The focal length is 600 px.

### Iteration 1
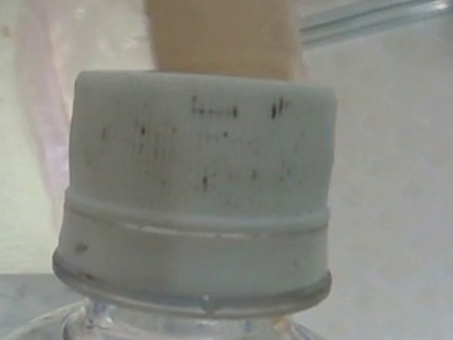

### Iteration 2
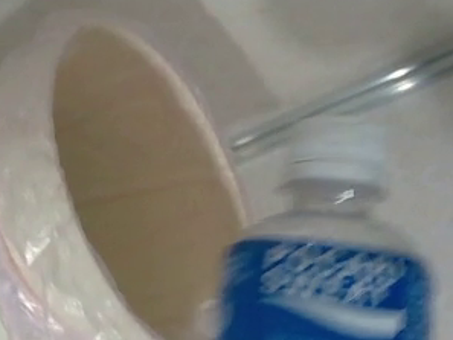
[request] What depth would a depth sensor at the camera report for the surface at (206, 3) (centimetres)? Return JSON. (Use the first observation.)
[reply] {"value_cm": 49.3}
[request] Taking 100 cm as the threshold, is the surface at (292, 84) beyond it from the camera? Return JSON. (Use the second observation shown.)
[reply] {"value": false}

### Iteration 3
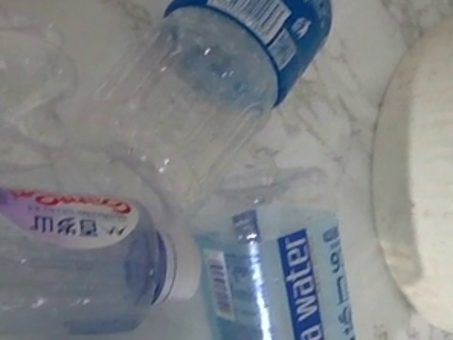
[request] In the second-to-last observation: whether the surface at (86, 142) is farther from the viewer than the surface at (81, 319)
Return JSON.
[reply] {"value": true}
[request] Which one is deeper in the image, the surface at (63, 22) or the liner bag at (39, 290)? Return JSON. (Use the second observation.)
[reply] {"value": "surface at (63, 22)"}

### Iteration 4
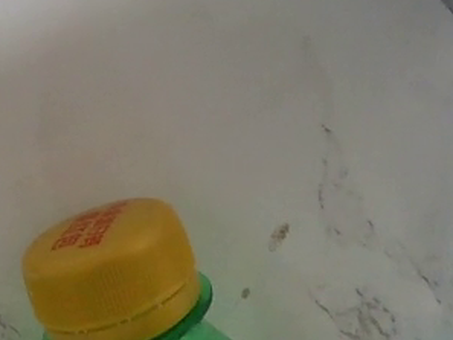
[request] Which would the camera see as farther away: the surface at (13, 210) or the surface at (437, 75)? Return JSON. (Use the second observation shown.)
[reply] {"value": "surface at (437, 75)"}
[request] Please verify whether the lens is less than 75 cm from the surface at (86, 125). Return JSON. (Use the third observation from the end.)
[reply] {"value": true}
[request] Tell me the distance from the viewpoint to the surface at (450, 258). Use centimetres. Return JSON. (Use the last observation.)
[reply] {"value_cm": 17.1}
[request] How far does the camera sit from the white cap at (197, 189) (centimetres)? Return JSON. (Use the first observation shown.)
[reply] {"value_cm": 7.1}
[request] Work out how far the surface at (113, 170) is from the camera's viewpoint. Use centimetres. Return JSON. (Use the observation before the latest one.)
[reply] {"value_cm": 23.7}
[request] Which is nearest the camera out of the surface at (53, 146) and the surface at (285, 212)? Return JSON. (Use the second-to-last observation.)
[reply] {"value": "surface at (53, 146)"}
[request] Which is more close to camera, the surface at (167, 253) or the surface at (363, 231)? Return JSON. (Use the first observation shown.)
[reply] {"value": "surface at (167, 253)"}
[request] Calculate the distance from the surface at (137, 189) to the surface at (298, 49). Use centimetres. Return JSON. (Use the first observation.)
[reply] {"value_cm": 44.6}
